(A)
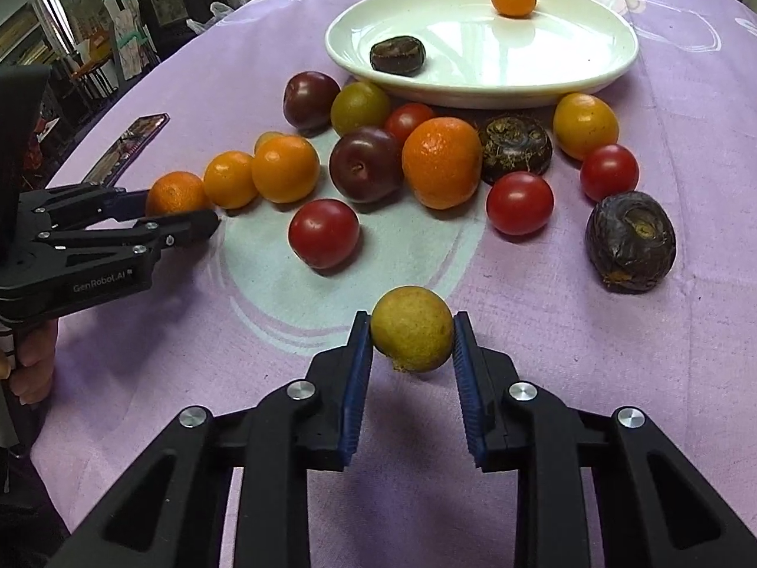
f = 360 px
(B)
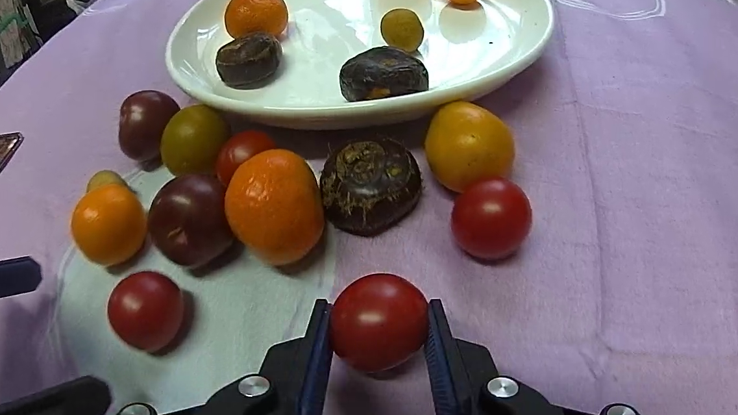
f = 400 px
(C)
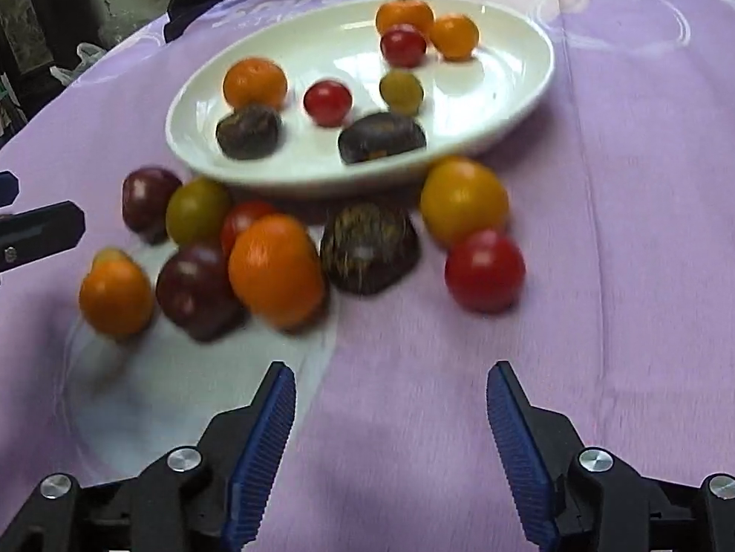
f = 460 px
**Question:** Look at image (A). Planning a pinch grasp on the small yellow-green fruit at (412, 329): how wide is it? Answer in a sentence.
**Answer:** For the small yellow-green fruit at (412, 329), the width is 0.026 m.

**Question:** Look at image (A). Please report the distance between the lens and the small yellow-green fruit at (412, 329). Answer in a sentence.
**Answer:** Looking through the camera, the small yellow-green fruit at (412, 329) is about 0.107 m away.

